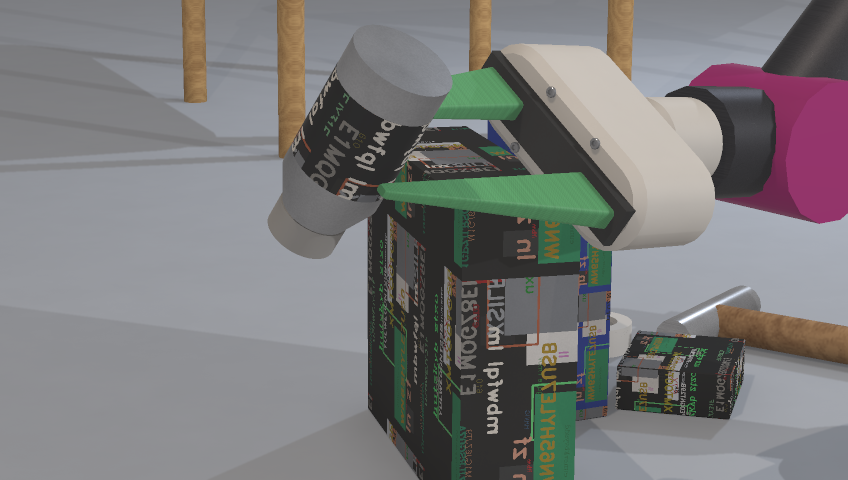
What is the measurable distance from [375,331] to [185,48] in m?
1.20

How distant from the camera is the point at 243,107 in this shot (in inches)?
87.44

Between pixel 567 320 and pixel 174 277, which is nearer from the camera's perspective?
pixel 567 320

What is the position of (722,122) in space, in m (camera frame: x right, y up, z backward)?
(0.141, 0.055, -0.871)

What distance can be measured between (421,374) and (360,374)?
0.682 feet

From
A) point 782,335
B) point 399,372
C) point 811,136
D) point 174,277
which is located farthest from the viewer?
point 174,277

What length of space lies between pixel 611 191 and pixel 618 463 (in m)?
0.30

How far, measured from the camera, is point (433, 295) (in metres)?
0.96

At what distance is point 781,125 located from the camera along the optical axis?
887mm

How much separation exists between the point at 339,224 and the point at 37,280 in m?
0.74

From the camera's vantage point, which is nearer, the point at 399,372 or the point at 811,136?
the point at 811,136

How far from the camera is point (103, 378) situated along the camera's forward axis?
1.19m

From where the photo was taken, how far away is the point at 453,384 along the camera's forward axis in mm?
935

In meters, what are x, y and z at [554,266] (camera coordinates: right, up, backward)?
(0.065, -0.013, -0.920)

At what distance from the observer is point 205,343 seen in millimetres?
1267

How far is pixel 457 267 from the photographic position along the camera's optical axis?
0.92 metres

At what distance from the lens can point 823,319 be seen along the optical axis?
52.57 inches
